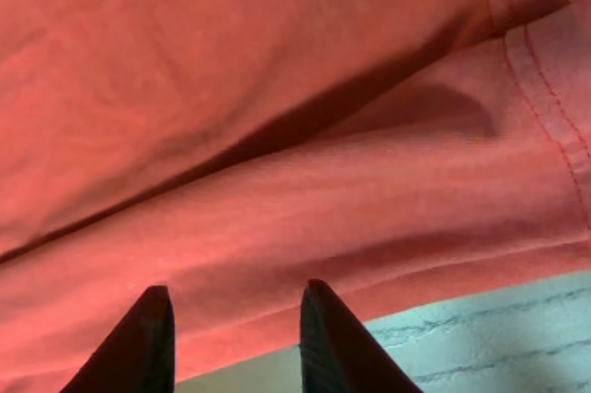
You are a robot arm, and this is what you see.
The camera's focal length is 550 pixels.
To aim straight at the red cloth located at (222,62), how far up or down in the end effector's frame should the gripper travel in m?
Answer: Up by 0.009 meters.
What is the depth gap between the gripper fingertips and the red cloth, along the approach direction only in m?
Answer: ~0.122 meters.
